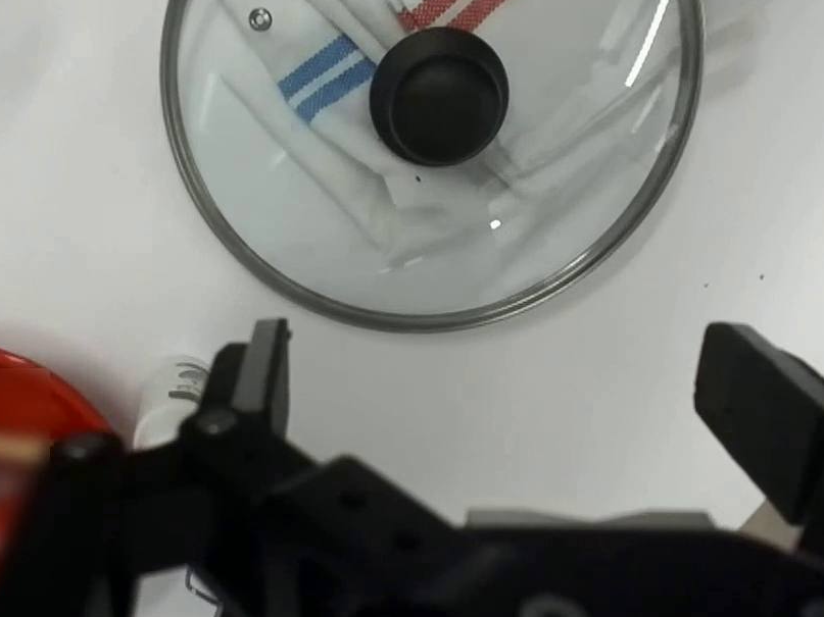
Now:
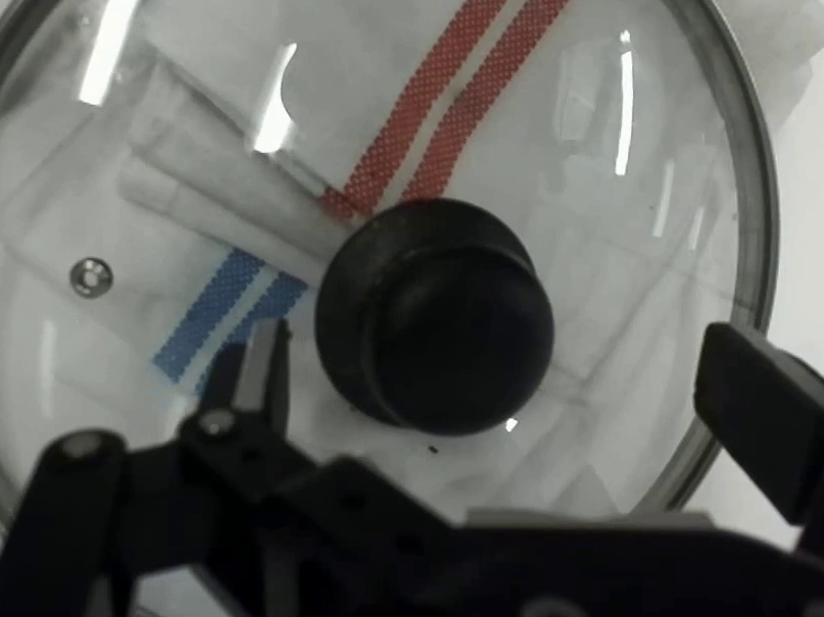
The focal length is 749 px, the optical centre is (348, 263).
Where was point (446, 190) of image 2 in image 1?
[475, 30]
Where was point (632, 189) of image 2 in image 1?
[594, 64]
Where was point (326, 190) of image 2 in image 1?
[402, 9]
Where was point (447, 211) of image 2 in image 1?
[468, 39]
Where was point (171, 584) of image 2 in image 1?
[250, 222]
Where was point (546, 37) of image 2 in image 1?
out of view
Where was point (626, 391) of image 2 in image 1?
[559, 203]
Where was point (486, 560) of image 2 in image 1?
on the gripper
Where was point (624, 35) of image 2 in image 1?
out of view
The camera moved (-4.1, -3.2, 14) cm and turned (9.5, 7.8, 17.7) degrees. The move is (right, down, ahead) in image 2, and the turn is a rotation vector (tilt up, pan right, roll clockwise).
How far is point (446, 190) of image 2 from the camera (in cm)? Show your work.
Same point in image 1: (475, 30)
Lens distortion: small
Corrected for the turn = (475, 30) rotated by (-9.5, -7.8, -17.7) degrees = (316, 150)
Disparity in x = 316 − 446 = -130 px
Pixels from centre = 316 − 348 = -32 px
Depth = (focal length × move right − pixels from centre × move ahead) ÷ disparity = (749 × (-4.1) − (-32) × 14) ÷ (-130) = (-3070.9 − (-448)) ÷ (-130) = -2622.9 ÷ (-130) = 20.2 cm
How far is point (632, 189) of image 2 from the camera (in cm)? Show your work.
Same point in image 1: (594, 64)
Lens distortion: small
Corrected for the turn = (594, 64) rotated by (-9.5, -7.8, -17.7) degrees = (432, 149)
Disparity in x = 432 − 632 = -200 px
Pixels from centre = 432 − 348 = 84 px
Depth = (focal length × move right − pixels from centre × move ahead) ÷ disparity = (749 × (-4.1) − 84 × 14) ÷ (-200) = (-3070.9 − 1176) ÷ (-200) = -4246.9 ÷ (-200) = 21.2 cm
